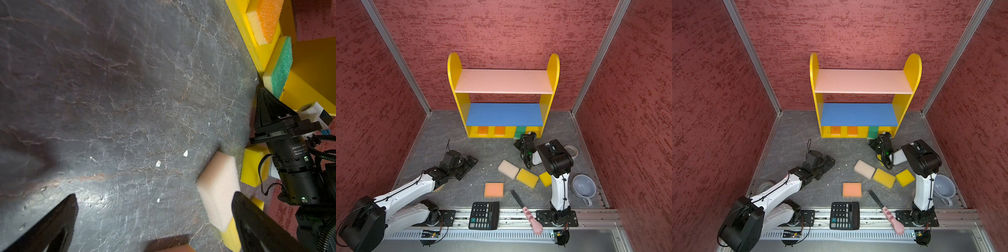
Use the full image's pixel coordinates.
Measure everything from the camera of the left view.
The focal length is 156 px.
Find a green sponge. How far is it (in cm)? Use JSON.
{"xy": [281, 69], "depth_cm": 33.1}
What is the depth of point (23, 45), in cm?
9.2
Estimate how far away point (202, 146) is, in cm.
23.0
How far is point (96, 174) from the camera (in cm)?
13.1
